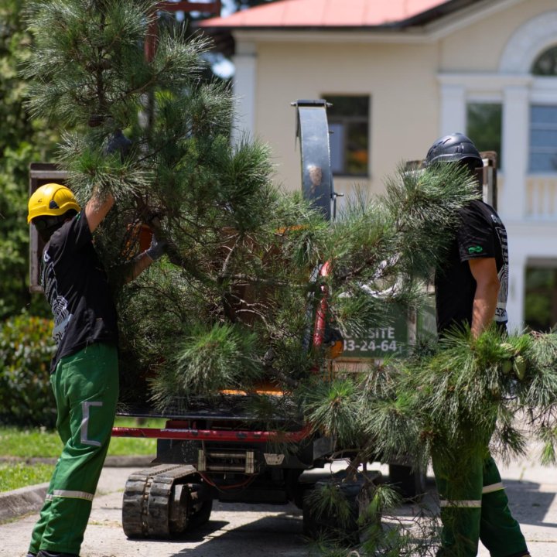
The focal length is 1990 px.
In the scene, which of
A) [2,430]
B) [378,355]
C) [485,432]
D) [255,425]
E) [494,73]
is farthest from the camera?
[494,73]

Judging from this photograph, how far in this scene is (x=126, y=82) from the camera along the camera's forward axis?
982 cm

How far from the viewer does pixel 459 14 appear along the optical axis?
38187 mm

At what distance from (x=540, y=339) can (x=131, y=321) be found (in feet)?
8.96

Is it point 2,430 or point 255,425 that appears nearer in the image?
point 255,425

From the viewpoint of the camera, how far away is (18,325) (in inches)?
872

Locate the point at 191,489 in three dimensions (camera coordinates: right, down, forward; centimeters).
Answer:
(-57, 137, 1297)

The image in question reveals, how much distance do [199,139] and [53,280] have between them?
101 centimetres

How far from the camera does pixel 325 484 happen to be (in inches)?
387

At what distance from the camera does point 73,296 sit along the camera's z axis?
9.83m

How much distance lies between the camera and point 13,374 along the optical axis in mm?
21422

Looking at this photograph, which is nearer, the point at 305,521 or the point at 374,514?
the point at 374,514

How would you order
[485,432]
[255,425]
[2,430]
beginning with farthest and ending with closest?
[2,430]
[255,425]
[485,432]

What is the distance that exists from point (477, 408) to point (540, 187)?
1186 inches

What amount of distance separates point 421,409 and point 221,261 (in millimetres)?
1935

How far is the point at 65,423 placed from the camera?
10.2 metres

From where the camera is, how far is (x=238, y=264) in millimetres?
10234

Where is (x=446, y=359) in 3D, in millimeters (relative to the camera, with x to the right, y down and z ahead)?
(748, 359, 8844)

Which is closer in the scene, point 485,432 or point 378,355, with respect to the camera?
point 485,432

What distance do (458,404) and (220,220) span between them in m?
1.87

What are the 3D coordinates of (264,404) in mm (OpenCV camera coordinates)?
(-68, 631, 9930)

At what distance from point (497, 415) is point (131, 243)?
2.56m

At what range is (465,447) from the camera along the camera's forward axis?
353 inches
